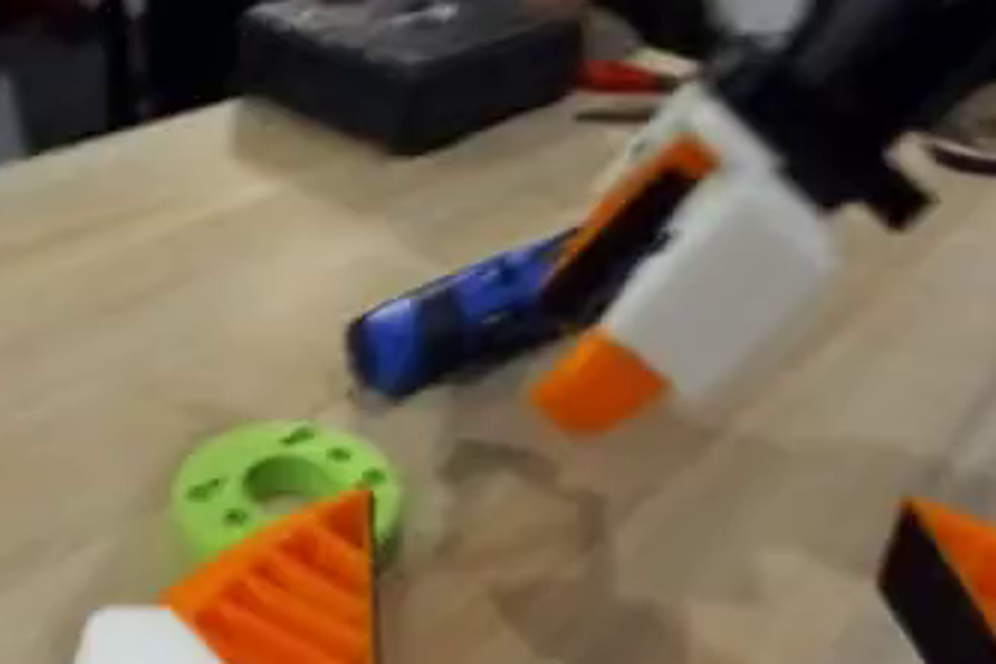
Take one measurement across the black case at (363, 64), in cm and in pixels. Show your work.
Actual size ≈ 26.3 cm
Edges: (240, 64), (578, 64)
Size in pixels = 578 - 240 = 338 px
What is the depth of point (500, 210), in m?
0.688
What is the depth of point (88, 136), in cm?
291.2
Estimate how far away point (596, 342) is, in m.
0.320
